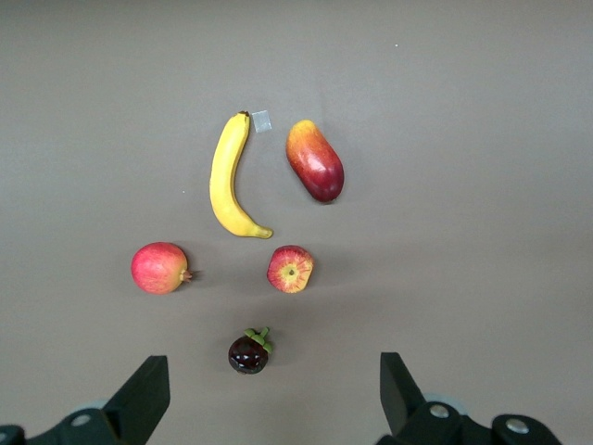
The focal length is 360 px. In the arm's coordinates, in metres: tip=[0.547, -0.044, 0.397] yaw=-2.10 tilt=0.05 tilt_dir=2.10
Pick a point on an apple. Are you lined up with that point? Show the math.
Apple: pixel (291, 269)
Spot straight below the gripper: (299, 232)
Offset right in the image: about -0.011 m
Offset up in the image: about -0.043 m
Image right, in the arm's axes = (cos(yaw), sin(yaw)) = (cos(-2.10), sin(-2.10)) = (-0.505, -0.863)
Image up, in the arm's axes = (-sin(yaw), cos(yaw)) = (0.863, -0.505)
Move = offset right * image right + offset up * image up = -0.011 * (-0.505, -0.863) + (-0.043) * (0.863, -0.505) = (-0.032, 0.031) m
Goal = tip + move = (0.547, -0.044) + (-0.032, 0.031) = (0.515, -0.013) m
Distance to move = sqrt((-0.032)^2 + 0.031^2) = 0.045 m
Lined up (within 0.02 m)? 0.045 >= 0.02, so no
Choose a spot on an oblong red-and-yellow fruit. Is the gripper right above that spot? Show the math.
Oblong red-and-yellow fruit: pixel (315, 160)
Spot straight below the gripper: (299, 232)
Offset right in the image: about 0.026 m
Offset up in the image: about 0.108 m
Image right, in the arm's axes = (cos(yaw), sin(yaw)) = (cos(-2.10), sin(-2.10)) = (-0.505, -0.863)
Image up, in the arm's axes = (-sin(yaw), cos(yaw)) = (0.863, -0.505)
Move = offset right * image right + offset up * image up = 0.026 * (-0.505, -0.863) + 0.108 * (0.863, -0.505) = (0.080, -0.077) m
Goal = tip + move = (0.547, -0.044) + (0.080, -0.077) = (0.627, -0.121) m
Distance to move = sqrt(0.080^2 + (-0.077)^2) = 0.111 m
Lined up (within 0.02 m)? 0.111 >= 0.02, so no
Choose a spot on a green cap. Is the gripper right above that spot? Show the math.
Green cap: pixel (259, 339)
Spot straight below the gripper: (299, 232)
Offset right in the image: about -0.064 m
Offset up in the image: about -0.160 m
Image right, in the arm's axes = (cos(yaw), sin(yaw)) = (cos(-2.10), sin(-2.10)) = (-0.505, -0.863)
Image up, in the arm's axes = (-sin(yaw), cos(yaw)) = (0.863, -0.505)
Move = offset right * image right + offset up * image up = -0.064 * (-0.505, -0.863) + (-0.160) * (0.863, -0.505) = (-0.106, 0.136) m
Goal = tip + move = (0.547, -0.044) + (-0.106, 0.136) = (0.441, 0.092) m
Distance to move = sqrt((-0.106)^2 + 0.136^2) = 0.172 m
Lined up (within 0.02 m)? 0.172 >= 0.02, so no
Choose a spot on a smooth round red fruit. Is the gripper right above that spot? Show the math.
Smooth round red fruit: pixel (160, 269)
Spot straight below the gripper: (299, 232)
Offset right in the image: about -0.197 m
Offset up in the image: about -0.040 m
Image right, in the arm's axes = (cos(yaw), sin(yaw)) = (cos(-2.10), sin(-2.10)) = (-0.505, -0.863)
Image up, in the arm's axes = (-sin(yaw), cos(yaw)) = (0.863, -0.505)
Move = offset right * image right + offset up * image up = -0.197 * (-0.505, -0.863) + (-0.040) * (0.863, -0.505) = (0.065, 0.190) m
Goal = tip + move = (0.547, -0.044) + (0.065, 0.190) = (0.612, 0.146) m
Distance to move = sqrt(0.065^2 + 0.190^2) = 0.201 m
Lined up (within 0.02 m)? 0.201 >= 0.02, so no
